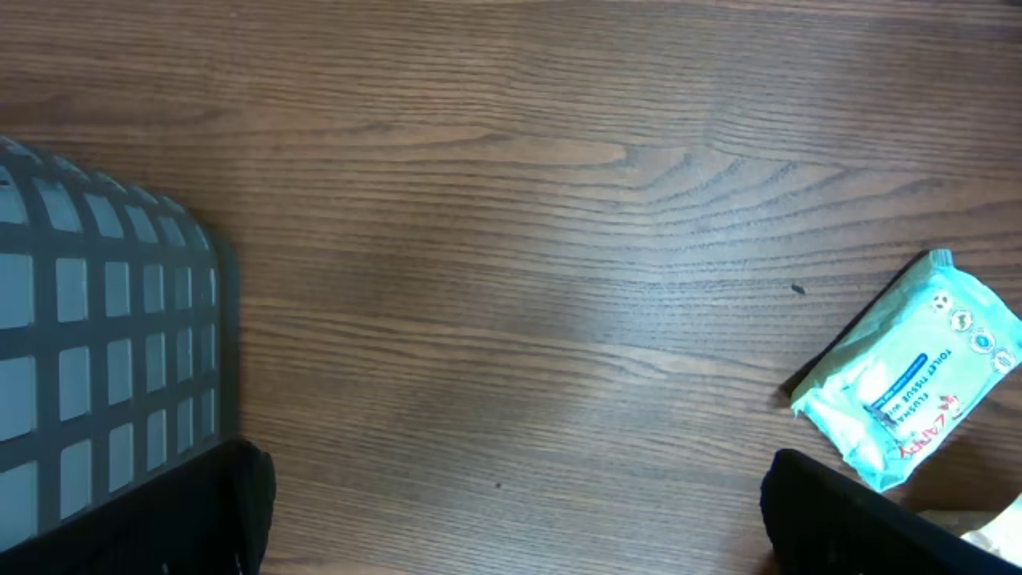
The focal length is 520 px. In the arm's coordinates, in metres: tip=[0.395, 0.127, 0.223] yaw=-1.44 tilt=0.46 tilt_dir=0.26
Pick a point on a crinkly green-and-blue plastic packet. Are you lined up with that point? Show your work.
Crinkly green-and-blue plastic packet: pixel (906, 374)
Where the gripper would land: (535, 344)
Gap right in the image ~ 0.203 m
Gap up in the image ~ -0.011 m
Image right, in the arm's axes = (cos(yaw), sin(yaw)) = (cos(-1.44), sin(-1.44)) = (0.130, -0.991)
Image up, in the arm's axes = (-sin(yaw), cos(yaw)) = (0.991, 0.130)
Move = gap right * image right + gap up * image up = 0.203 * (0.130, -0.991) + (-0.011) * (0.991, 0.130) = (0.015, -0.203) m
Goal = tip + move = (0.395, 0.127) + (0.015, -0.203) = (0.410, -0.076) m
Length of the move = sqrt(0.015**2 + (-0.203)**2) = 0.204 m
Lined up (within 0.02 m)? 0.204 >= 0.02, so no
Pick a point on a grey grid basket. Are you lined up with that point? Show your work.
Grey grid basket: pixel (112, 288)
Where the gripper would land: (535, 344)
Gap right in the image ~ -0.174 m
Gap up in the image ~ 0.033 m
Image right, in the arm's axes = (cos(yaw), sin(yaw)) = (cos(-1.44), sin(-1.44)) = (0.130, -0.991)
Image up, in the arm's axes = (-sin(yaw), cos(yaw)) = (0.991, 0.130)
Move = gap right * image right + gap up * image up = -0.174 * (0.130, -0.991) + 0.033 * (0.991, 0.130) = (0.010, 0.177) m
Goal = tip + move = (0.395, 0.127) + (0.010, 0.177) = (0.405, 0.304) m
Length of the move = sqrt(0.010**2 + 0.177**2) = 0.177 m
Lined up (within 0.02 m)? 0.177 >= 0.02, so no
